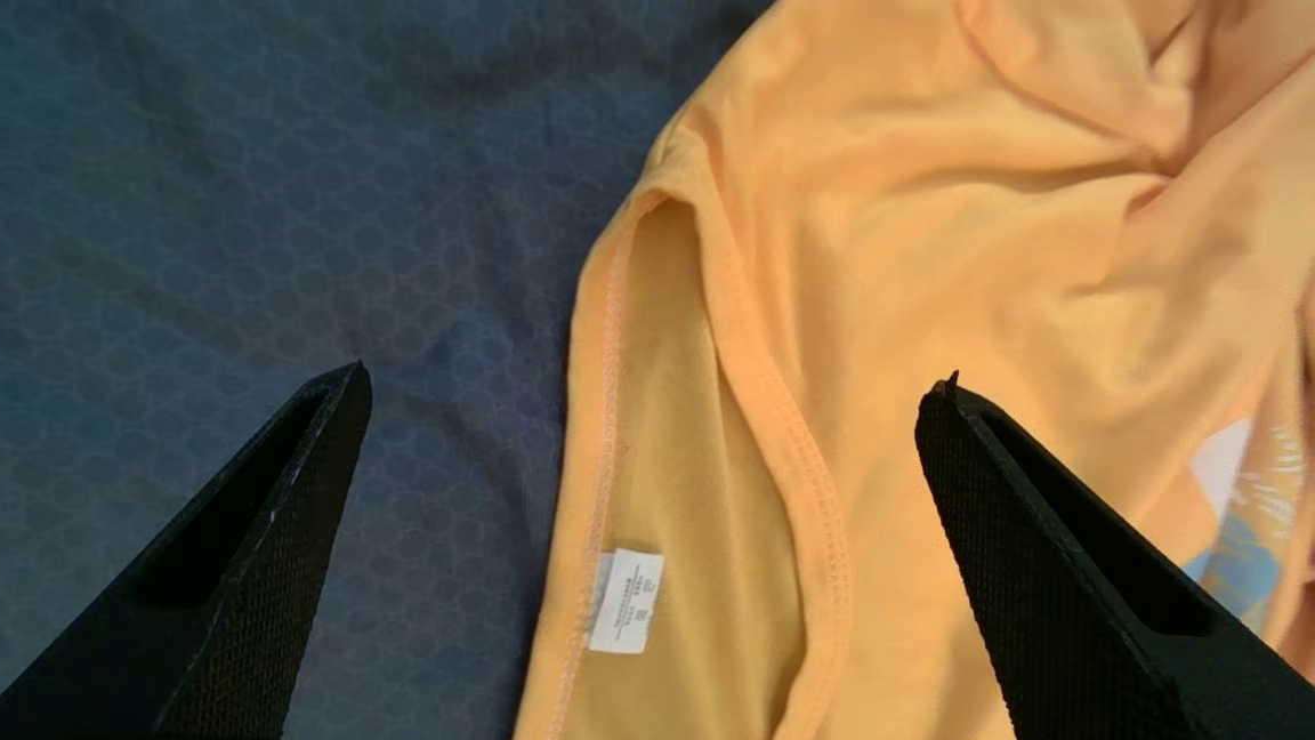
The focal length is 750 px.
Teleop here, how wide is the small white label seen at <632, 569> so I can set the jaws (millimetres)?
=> 13
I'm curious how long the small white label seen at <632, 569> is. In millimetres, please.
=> 23
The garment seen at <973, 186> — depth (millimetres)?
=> 189
